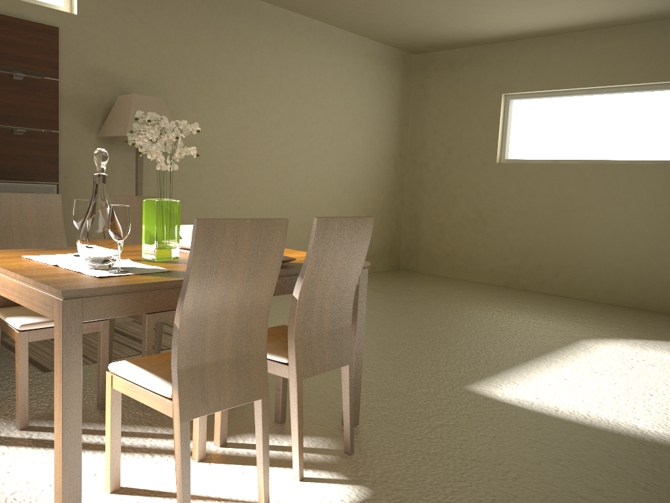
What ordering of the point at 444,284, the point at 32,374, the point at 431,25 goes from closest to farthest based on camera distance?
the point at 32,374
the point at 431,25
the point at 444,284

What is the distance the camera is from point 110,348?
3.27 metres

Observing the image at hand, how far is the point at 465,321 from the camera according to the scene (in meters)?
5.19

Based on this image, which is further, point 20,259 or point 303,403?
point 303,403

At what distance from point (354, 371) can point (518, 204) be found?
16.3 ft

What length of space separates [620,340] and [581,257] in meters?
1.97

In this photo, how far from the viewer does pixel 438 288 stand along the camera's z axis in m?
6.89

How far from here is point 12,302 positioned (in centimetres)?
282

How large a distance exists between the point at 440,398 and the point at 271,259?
1711 mm

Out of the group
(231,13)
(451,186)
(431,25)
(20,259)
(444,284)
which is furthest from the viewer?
(451,186)

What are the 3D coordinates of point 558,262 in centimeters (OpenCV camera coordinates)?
(261, 13, 678)

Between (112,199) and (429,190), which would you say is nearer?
(112,199)

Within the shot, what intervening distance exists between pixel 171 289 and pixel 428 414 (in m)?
1.61

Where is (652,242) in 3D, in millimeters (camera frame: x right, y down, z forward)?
(3335, -100, 6091)

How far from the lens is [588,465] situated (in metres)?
2.49

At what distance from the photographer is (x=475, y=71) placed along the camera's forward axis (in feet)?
24.2

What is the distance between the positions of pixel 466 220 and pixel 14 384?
575cm

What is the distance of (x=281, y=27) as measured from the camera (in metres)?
6.22

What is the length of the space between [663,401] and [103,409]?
307 centimetres

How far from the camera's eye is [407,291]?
21.5 feet

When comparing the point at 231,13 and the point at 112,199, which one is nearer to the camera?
the point at 112,199

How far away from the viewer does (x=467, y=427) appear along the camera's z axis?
9.29ft

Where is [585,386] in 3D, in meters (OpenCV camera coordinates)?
(1.54, 0.82, 3.56)
